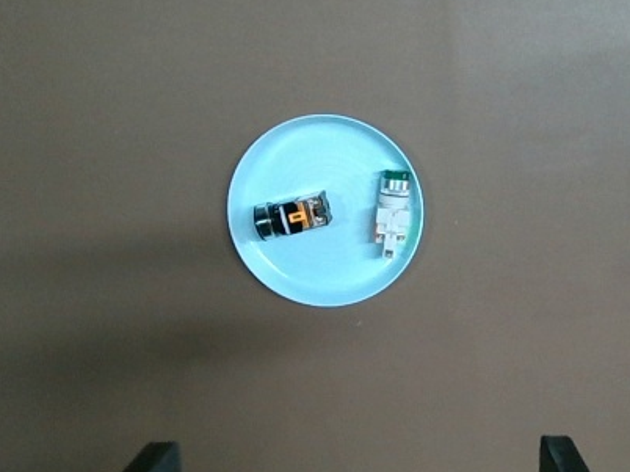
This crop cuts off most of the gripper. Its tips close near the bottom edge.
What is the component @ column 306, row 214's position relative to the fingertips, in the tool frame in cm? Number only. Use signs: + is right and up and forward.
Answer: [-8.0, 3.4, 40.2]
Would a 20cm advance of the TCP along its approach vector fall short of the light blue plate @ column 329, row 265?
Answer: yep
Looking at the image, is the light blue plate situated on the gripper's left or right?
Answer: left
